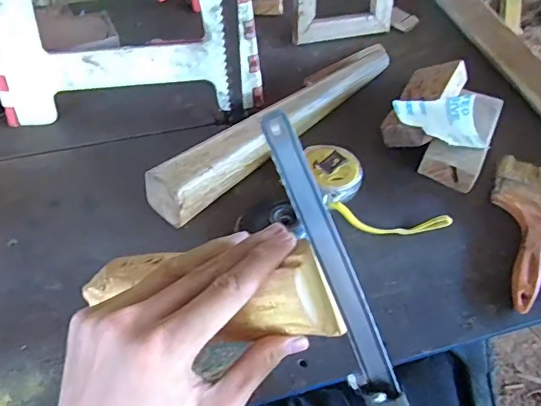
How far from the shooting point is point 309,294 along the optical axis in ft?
0.785

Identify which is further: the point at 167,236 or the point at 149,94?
the point at 149,94

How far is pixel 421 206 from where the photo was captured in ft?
1.635

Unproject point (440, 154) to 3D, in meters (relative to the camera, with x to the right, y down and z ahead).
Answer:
(0.173, -0.049, 0.491)

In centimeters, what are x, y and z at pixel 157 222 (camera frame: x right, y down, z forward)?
(-11.0, 2.0, 46.0)

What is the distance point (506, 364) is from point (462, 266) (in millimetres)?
887

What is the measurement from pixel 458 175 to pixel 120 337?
39.8 cm

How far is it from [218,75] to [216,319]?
0.381m

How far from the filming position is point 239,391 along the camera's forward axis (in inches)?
9.19

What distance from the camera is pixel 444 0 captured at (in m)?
0.739

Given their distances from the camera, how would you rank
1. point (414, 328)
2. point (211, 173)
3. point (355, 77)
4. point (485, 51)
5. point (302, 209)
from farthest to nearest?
point (485, 51) → point (355, 77) → point (211, 173) → point (414, 328) → point (302, 209)

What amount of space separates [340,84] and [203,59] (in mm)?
160

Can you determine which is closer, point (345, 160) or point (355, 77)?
point (345, 160)

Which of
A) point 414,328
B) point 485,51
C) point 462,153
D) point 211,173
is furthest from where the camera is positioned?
point 485,51

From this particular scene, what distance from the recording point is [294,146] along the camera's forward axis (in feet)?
0.765

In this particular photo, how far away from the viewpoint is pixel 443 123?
50.7 cm

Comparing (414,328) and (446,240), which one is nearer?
(414,328)

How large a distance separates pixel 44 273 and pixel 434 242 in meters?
0.367

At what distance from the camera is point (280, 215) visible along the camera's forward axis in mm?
433

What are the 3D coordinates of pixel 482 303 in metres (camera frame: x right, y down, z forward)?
(0.189, 0.089, 0.420)

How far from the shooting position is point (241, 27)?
52.8 centimetres

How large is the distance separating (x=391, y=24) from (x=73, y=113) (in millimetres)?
460

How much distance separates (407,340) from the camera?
0.393 meters
